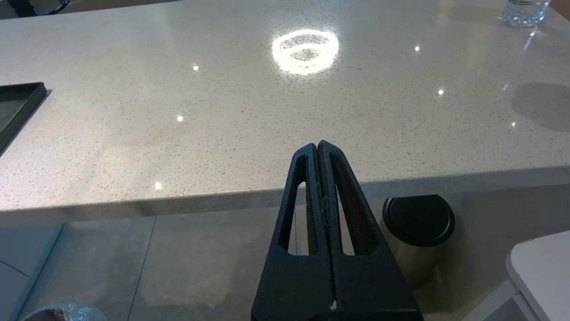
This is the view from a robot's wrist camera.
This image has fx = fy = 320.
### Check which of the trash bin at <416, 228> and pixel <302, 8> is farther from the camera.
trash bin at <416, 228>

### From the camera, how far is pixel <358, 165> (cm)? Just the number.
39.1

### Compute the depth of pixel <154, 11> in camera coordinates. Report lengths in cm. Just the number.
75.5

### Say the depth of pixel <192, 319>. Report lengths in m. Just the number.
1.064

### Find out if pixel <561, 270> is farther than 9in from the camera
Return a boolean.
True

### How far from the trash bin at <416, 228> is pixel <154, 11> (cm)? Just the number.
86.3

